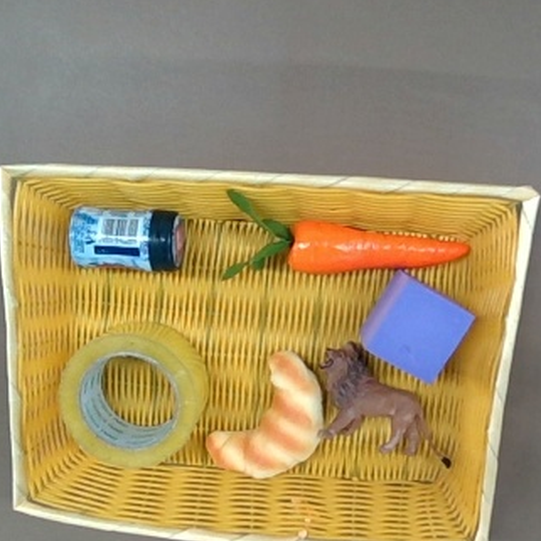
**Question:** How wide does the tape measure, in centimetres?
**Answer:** 11.8 centimetres

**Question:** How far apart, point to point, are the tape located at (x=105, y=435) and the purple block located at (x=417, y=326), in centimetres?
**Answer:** 26.8 centimetres

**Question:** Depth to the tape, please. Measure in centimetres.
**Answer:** 53.5 centimetres

